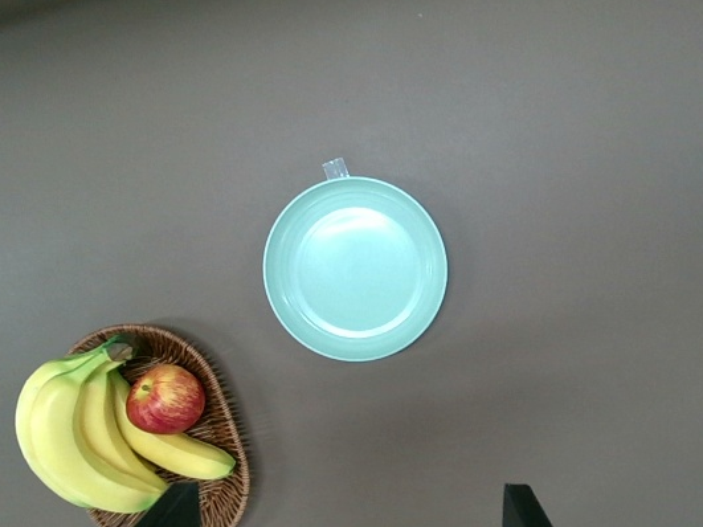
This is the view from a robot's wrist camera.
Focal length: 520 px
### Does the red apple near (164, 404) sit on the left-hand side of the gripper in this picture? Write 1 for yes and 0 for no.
1

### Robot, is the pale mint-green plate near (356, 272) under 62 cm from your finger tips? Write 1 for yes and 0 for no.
1

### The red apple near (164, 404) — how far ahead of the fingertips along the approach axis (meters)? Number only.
0.359

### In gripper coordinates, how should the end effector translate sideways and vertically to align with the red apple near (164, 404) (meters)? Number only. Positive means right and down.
-0.219, 0.077

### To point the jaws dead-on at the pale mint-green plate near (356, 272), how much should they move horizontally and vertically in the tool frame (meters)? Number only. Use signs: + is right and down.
-0.022, -0.058

